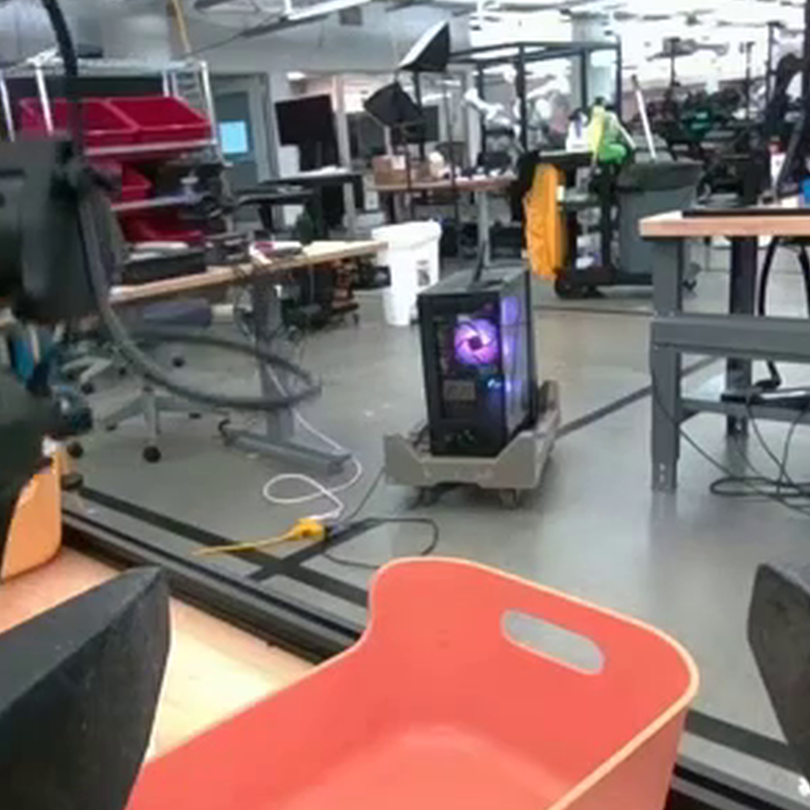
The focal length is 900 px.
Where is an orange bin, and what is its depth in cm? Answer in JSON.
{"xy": [425, 800], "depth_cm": 34.8}
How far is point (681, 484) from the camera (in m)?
2.592
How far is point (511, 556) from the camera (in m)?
2.275
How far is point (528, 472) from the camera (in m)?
2.559
